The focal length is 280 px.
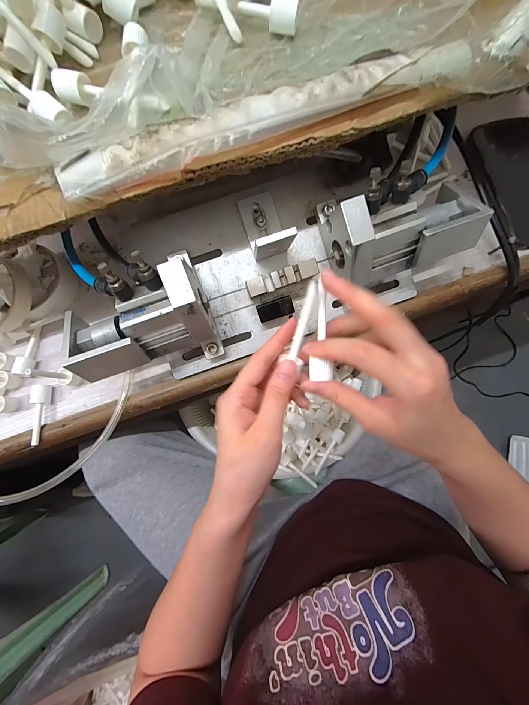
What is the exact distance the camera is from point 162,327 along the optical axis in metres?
0.243

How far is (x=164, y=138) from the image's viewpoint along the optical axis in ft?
0.628

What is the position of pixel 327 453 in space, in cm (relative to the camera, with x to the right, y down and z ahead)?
(10.3, 16.5, 45.1)

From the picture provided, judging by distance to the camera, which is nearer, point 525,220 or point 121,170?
point 121,170

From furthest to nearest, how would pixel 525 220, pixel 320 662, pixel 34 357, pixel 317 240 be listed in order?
1. pixel 525 220
2. pixel 34 357
3. pixel 317 240
4. pixel 320 662

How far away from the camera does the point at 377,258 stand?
9.72 inches

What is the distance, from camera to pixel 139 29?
203 millimetres

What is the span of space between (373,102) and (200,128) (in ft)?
0.409

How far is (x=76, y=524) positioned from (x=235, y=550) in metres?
1.144

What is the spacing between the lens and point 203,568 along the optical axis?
215mm

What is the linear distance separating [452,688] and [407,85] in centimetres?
38.8

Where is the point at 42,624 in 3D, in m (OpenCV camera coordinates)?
(-0.575, 0.704, 0.717)

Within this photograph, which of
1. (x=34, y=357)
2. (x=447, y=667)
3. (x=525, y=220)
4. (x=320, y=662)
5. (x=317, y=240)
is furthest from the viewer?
(x=525, y=220)

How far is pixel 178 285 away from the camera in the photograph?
223mm

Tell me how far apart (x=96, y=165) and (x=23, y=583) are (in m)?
1.260

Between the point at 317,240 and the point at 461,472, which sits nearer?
the point at 461,472

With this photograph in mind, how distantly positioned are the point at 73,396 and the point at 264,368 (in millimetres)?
248

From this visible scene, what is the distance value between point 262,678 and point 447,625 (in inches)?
5.18

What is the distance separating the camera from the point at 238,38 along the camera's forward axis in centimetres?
21.4

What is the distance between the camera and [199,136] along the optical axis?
18.6 cm

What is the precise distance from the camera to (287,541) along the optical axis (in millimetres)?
350

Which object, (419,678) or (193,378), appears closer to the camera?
(419,678)

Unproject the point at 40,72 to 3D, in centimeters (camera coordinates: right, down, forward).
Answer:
(-16.6, -20.8, 20.6)
